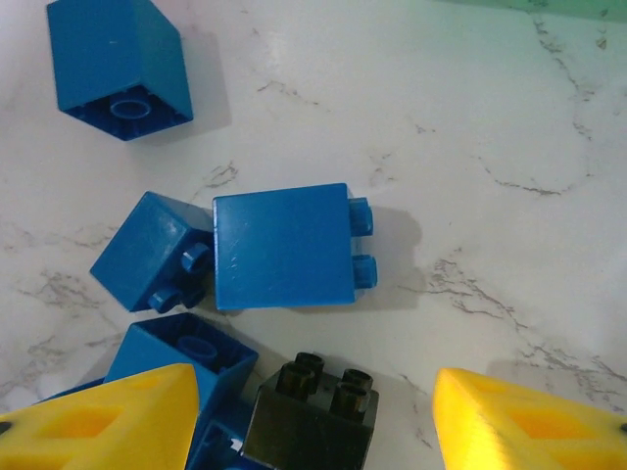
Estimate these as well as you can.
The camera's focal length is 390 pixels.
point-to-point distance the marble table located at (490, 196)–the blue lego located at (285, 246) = 3 in.
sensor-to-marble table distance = 5 in.
